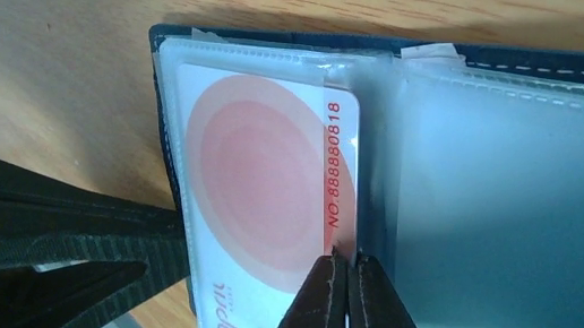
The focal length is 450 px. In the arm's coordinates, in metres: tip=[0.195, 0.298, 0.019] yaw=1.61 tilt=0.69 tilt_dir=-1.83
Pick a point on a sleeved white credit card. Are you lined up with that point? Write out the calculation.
Sleeved white credit card: at (265, 158)
Spot straight below the gripper: (347, 278)
Error right in the picture ≈ -0.022 m
Error up in the picture ≈ 0.023 m
Picture right, in the arm's axes = (cos(yaw), sin(yaw)) = (cos(1.61), sin(1.61)) = (-0.039, 0.999)
Picture up, in the arm's axes = (-sin(yaw), cos(yaw)) = (-0.999, -0.039)
Move = error right * picture right + error up * picture up = -0.022 * (-0.039, 0.999) + 0.023 * (-0.999, -0.039) = (-0.022, -0.023) m
Goal = tip + move = (0.195, 0.298) + (-0.022, -0.023) = (0.173, 0.275) m
Distance to move = sqrt((-0.022)^2 + (-0.023)^2) = 0.032 m
Lined up (within 0.02 m)? 0.032 >= 0.02, so no
